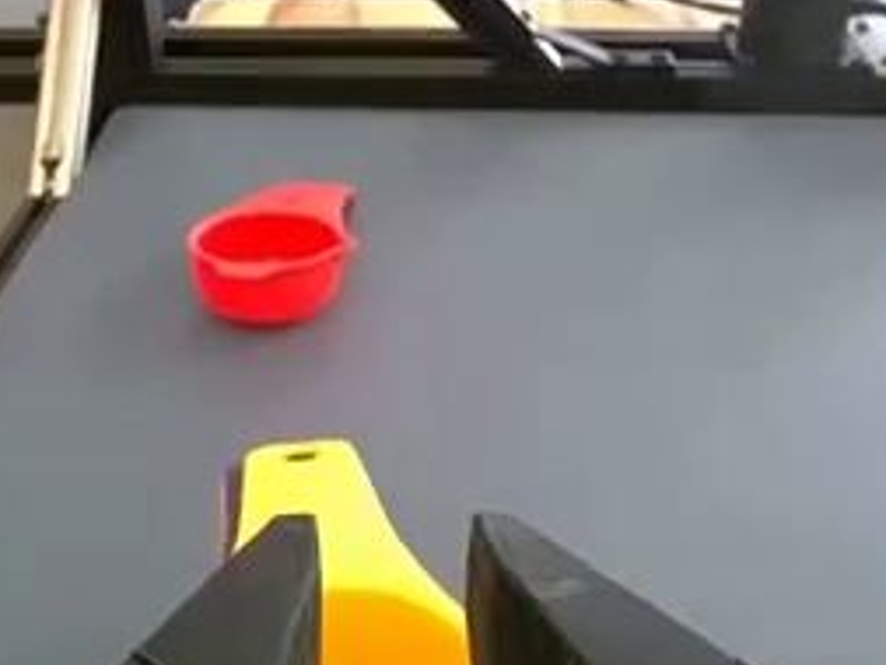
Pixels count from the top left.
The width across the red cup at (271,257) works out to 6.4 cm.
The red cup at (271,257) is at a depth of 47.0 cm.
